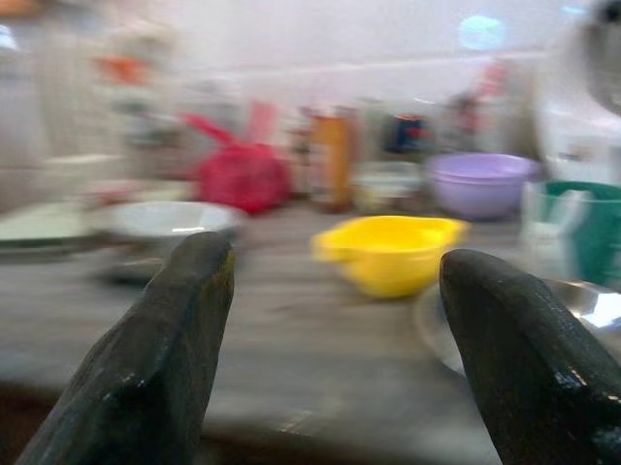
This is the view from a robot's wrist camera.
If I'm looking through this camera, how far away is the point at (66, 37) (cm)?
86.8 cm
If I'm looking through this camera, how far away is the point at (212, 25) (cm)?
82.8 cm
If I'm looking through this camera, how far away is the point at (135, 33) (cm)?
86.8 cm
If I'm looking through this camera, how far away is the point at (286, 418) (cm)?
23.0 cm
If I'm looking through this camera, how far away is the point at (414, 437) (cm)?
21.3 cm
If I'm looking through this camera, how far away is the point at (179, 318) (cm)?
6.3 cm
